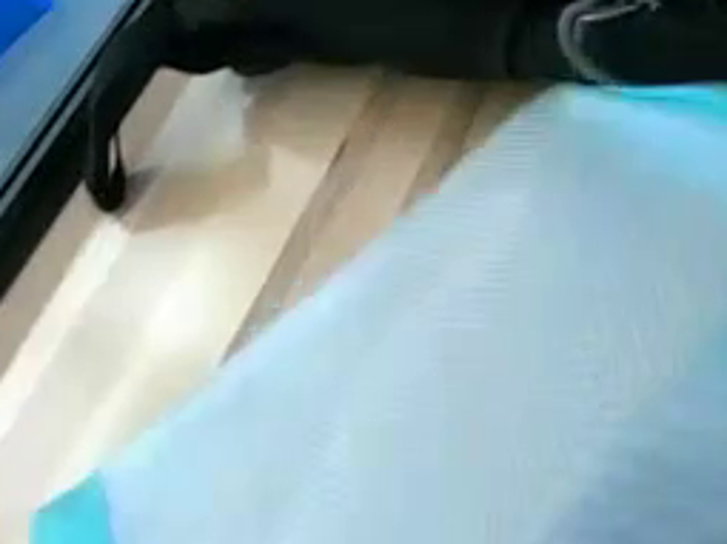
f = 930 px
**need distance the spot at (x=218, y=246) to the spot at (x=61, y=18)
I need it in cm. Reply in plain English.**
Straight-line distance, the spot at (x=218, y=246) to the spot at (x=61, y=18): 239.3 centimeters.

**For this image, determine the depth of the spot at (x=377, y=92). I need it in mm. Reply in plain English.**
The spot at (x=377, y=92) is at a depth of 436 millimeters.

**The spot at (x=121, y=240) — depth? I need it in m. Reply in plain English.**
In camera coordinates, the spot at (x=121, y=240) has a depth of 0.466 meters.

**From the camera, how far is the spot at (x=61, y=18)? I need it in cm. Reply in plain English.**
Seen from the camera, the spot at (x=61, y=18) lies at a depth of 263.6 centimeters.

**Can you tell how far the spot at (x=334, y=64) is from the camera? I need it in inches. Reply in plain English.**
Relative to the camera, the spot at (x=334, y=64) sits at a depth of 18.2 inches.

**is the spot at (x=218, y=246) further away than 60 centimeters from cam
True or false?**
false

